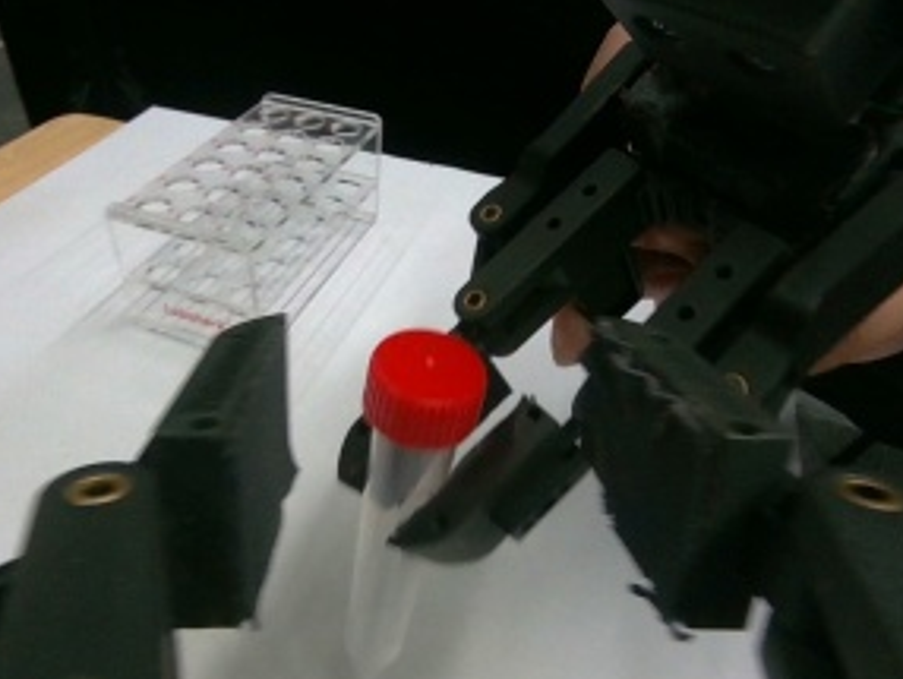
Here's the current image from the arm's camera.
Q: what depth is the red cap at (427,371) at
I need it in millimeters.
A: Looks like 119mm.
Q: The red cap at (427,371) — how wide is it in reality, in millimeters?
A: 20mm
